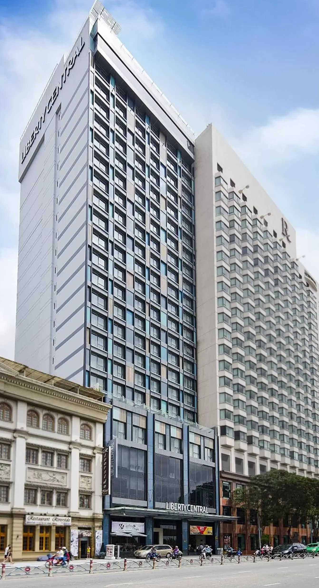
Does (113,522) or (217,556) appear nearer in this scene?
(113,522)

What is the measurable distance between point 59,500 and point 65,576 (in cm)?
2092

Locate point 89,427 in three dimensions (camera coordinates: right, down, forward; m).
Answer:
(-6.84, 13.11, 63.44)

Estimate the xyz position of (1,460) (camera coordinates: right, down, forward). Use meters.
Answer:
(-12.90, 13.63, 52.89)

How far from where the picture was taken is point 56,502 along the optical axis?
57748 millimetres

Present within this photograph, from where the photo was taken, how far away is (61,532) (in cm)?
5774

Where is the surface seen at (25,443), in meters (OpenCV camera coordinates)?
(-11.38, 12.74, 55.22)

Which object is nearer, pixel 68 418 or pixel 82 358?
pixel 68 418

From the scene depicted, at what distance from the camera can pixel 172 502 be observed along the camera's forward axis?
7742 cm

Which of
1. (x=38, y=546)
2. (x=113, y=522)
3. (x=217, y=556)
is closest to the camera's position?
(x=38, y=546)

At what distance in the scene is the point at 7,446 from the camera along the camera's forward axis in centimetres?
5390

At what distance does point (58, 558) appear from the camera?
44.2m

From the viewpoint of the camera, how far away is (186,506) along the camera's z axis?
3078 inches

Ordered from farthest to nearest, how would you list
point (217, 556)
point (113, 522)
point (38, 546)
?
point (217, 556) → point (113, 522) → point (38, 546)

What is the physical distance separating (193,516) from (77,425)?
24.3m

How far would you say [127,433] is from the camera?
7283 cm

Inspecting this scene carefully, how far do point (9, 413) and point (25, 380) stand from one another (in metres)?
3.08

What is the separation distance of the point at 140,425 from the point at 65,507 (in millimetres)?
18787

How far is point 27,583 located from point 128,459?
40169 millimetres

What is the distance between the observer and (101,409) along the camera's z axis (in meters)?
64.6

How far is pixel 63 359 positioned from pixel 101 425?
16174 mm

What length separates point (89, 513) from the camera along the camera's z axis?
6105cm
